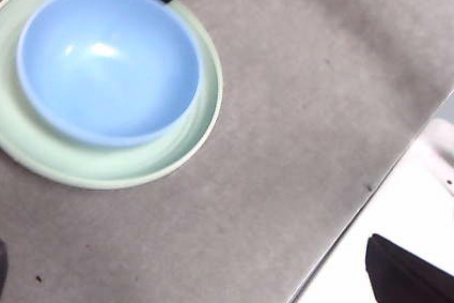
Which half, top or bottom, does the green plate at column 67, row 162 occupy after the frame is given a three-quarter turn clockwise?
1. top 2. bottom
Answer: 2.
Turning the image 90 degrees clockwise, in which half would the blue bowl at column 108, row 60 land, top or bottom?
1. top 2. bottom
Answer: 1.
